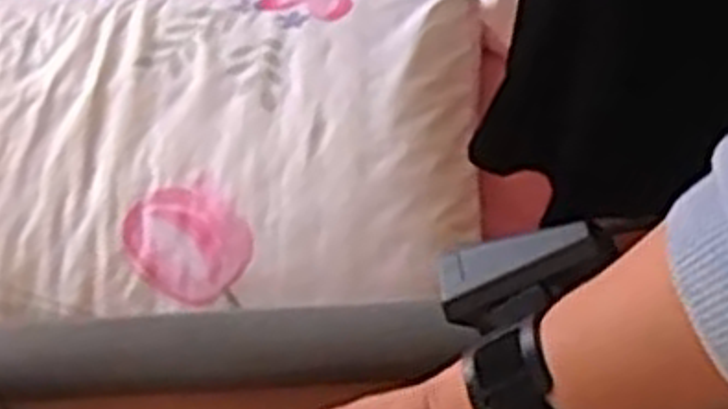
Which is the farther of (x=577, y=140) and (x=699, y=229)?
(x=577, y=140)

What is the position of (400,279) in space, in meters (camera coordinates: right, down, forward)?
(0.029, 0.059, 0.945)

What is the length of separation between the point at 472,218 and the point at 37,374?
1.658ft

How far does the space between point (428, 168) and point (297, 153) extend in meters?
0.108

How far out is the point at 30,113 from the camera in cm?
104.1

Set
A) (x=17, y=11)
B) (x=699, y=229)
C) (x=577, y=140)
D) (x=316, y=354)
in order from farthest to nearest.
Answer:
(x=17, y=11)
(x=577, y=140)
(x=316, y=354)
(x=699, y=229)

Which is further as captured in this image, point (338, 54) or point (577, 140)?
point (338, 54)

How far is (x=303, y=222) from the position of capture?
0.961 meters

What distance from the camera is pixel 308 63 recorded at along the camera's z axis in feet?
3.446

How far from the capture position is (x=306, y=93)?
1029mm

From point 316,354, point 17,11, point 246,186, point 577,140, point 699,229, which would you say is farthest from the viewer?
point 17,11

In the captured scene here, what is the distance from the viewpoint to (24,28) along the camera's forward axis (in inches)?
44.20

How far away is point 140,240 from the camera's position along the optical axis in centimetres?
97.4

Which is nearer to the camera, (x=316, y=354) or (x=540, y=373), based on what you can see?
(x=540, y=373)

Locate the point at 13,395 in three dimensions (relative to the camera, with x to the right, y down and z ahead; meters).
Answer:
(-0.156, 0.085, 0.550)

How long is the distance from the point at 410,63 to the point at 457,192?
0.424 ft

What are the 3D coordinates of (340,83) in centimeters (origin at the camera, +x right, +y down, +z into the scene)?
(-2.0, -10.3, 103.1)

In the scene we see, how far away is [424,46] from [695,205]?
686 mm

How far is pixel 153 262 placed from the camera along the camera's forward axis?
37.97 inches

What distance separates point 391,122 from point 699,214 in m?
0.634

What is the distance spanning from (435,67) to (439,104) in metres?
0.040

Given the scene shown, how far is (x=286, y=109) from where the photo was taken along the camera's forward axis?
3.344 feet

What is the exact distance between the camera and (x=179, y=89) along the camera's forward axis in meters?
1.048
